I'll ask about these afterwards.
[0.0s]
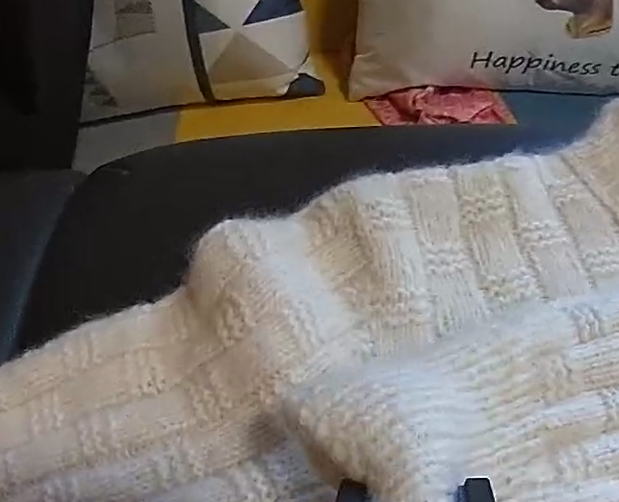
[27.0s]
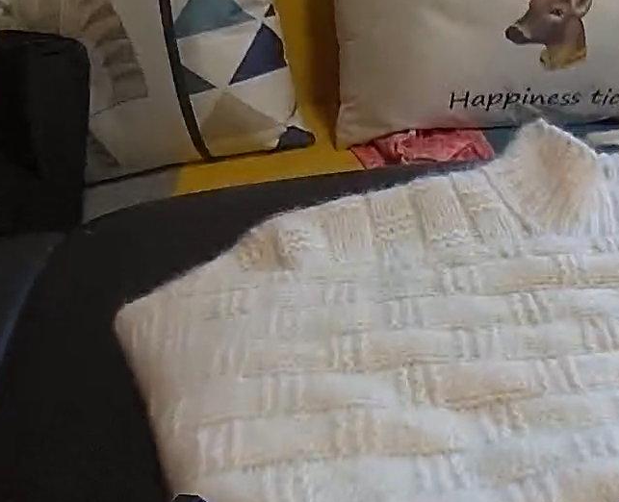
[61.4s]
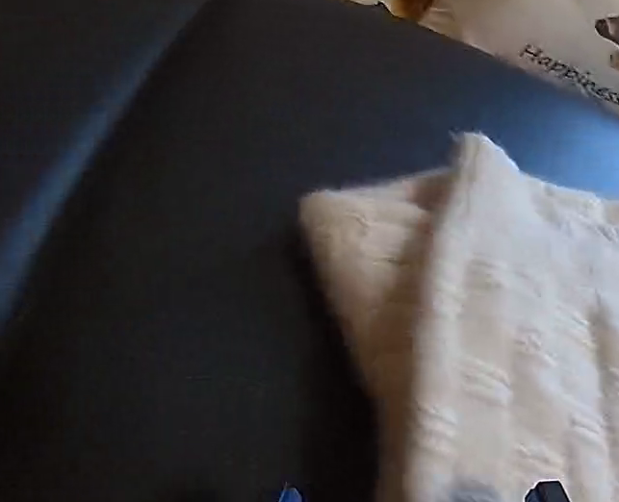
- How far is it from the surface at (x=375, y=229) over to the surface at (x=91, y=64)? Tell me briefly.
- About 16.4 centimetres, straight-line.
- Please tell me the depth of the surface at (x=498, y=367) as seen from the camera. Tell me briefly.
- The camera is 15.0 centimetres from the surface at (x=498, y=367).
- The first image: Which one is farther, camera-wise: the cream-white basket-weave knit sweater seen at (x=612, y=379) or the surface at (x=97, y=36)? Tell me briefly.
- Probably the surface at (x=97, y=36).
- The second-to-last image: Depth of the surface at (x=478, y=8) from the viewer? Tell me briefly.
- Somewhere near 60.3 centimetres.
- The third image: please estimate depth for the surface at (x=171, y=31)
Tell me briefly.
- 28.9 centimetres from the camera.
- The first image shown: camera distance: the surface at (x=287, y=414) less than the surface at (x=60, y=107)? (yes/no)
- Yes
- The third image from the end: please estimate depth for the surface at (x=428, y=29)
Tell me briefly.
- I'd estimate 60.4 centimetres.
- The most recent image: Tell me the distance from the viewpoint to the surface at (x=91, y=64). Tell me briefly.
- The depth is 25.8 centimetres.
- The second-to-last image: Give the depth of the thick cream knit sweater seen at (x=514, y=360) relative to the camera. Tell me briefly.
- Roughly 16.1 centimetres from the viewpoint.
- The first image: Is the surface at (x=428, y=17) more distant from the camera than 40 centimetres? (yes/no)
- Yes
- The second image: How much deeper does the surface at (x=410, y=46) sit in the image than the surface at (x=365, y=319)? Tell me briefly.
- Approximately 44.6 centimetres.
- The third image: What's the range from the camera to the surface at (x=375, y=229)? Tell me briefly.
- The surface at (x=375, y=229) sits about 19.1 centimetres away.
